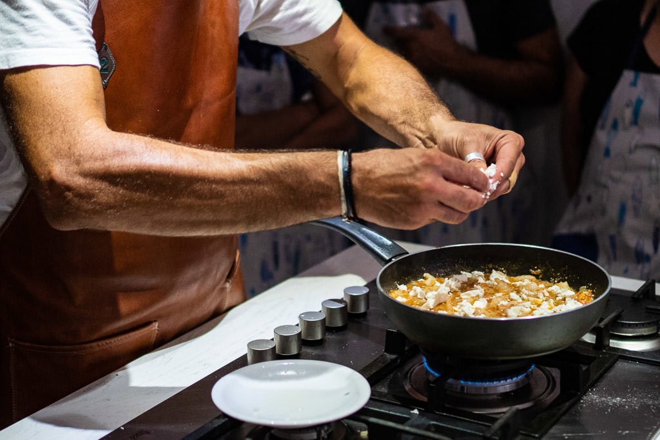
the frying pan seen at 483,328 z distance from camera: 4 ft
